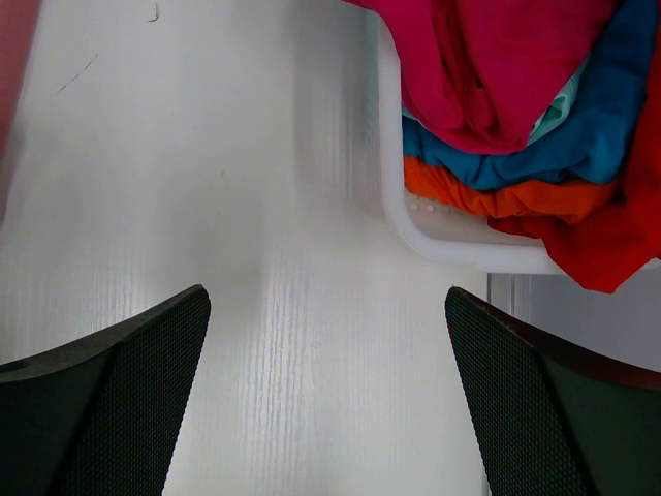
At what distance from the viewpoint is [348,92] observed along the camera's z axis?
32.7cm

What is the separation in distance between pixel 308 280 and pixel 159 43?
0.648ft

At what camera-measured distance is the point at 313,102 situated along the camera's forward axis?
0.32 metres

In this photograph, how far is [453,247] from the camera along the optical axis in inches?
9.13

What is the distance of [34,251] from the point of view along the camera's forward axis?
24.7 cm

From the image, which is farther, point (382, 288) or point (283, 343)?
point (382, 288)

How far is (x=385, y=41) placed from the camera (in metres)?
0.22

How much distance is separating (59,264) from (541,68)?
1.072 ft

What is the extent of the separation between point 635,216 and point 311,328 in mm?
217

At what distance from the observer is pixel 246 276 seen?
0.29 meters

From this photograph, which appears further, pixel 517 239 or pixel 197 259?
pixel 517 239

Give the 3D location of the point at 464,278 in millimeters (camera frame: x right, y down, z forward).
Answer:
(117, 27, 356)

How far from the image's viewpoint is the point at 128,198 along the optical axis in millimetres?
267

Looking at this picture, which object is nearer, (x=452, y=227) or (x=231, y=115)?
(x=231, y=115)

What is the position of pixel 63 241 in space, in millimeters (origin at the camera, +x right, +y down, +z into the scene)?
(-169, -4, 253)

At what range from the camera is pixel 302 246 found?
1.006 ft

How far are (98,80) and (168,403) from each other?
0.24 meters

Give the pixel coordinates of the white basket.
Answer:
(434, 233)
